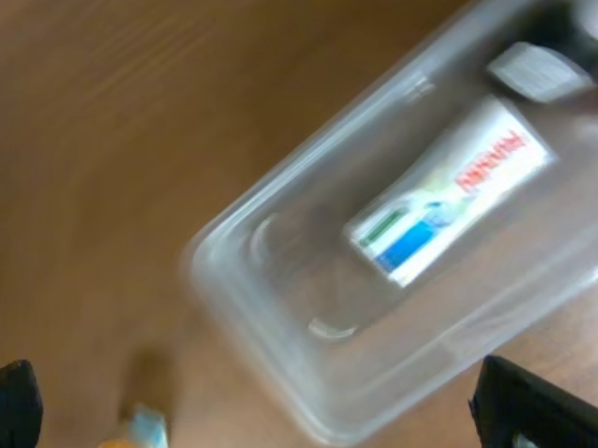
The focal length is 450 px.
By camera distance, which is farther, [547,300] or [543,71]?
[547,300]

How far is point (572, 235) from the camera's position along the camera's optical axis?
0.320m

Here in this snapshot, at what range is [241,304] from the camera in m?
0.228

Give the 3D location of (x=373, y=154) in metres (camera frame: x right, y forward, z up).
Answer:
(0.050, 0.317, 0.048)

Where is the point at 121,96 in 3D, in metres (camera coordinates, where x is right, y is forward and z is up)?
(-0.130, 0.318, 0.094)

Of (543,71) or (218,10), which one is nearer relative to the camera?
(543,71)

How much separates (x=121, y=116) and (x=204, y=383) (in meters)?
0.206

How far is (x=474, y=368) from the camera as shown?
0.326 m

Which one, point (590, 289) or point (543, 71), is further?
point (590, 289)

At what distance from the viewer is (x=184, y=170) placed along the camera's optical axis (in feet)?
1.051

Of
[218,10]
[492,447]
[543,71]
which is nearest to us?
[492,447]

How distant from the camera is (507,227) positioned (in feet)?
1.049

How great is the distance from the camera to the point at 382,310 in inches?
12.77

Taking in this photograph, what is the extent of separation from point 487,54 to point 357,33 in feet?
0.288

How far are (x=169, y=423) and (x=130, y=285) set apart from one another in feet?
0.357

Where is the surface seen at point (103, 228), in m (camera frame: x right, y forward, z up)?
(-0.146, 0.324, -0.004)

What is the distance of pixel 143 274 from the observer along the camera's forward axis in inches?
12.81

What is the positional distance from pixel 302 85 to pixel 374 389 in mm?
223

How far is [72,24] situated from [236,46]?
123 millimetres

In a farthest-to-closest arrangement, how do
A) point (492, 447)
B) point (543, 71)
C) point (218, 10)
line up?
point (218, 10), point (543, 71), point (492, 447)

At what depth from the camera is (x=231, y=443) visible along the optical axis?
1.087 feet

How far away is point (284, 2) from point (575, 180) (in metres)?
0.233

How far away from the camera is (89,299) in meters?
0.327
